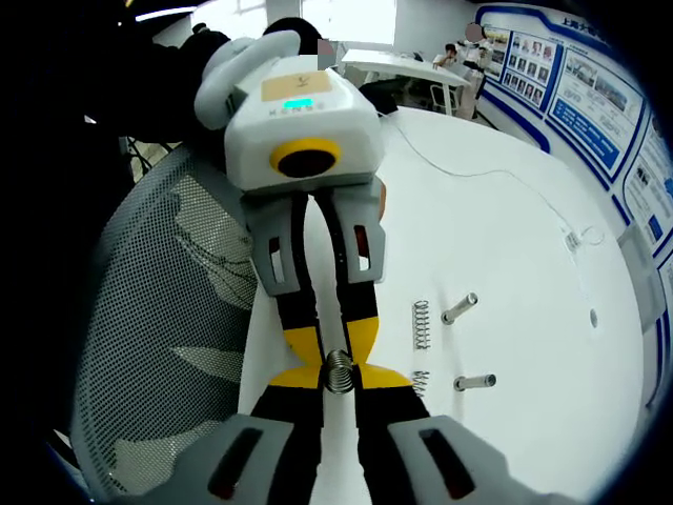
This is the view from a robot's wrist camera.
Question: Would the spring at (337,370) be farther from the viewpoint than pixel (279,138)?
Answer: yes

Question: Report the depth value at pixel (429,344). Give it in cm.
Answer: approx. 21.0 cm

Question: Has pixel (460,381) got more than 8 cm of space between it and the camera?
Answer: yes

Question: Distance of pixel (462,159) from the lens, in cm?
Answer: approx. 40.2 cm

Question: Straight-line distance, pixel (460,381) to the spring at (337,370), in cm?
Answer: approx. 15.6 cm

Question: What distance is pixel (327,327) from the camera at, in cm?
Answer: approx. 22.2 cm

